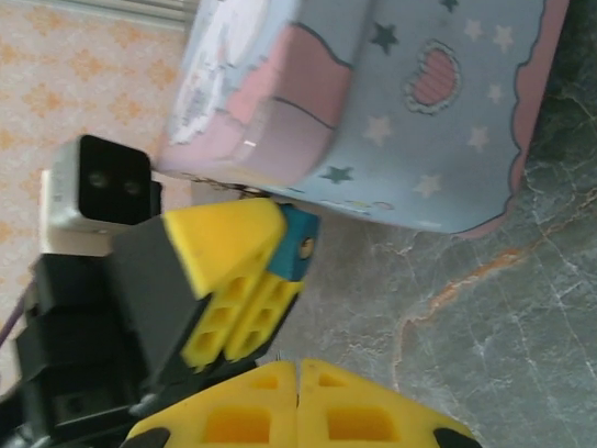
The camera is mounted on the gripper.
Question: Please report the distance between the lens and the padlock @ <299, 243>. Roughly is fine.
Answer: 148 millimetres

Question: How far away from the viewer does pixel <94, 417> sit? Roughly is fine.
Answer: 148 millimetres

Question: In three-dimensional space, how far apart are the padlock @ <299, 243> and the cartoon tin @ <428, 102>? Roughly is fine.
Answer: 67 millimetres

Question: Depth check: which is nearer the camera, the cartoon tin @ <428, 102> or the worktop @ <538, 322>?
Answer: the cartoon tin

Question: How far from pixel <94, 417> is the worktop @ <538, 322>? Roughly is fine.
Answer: 154 millimetres

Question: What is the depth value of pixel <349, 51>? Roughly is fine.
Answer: 87 millimetres

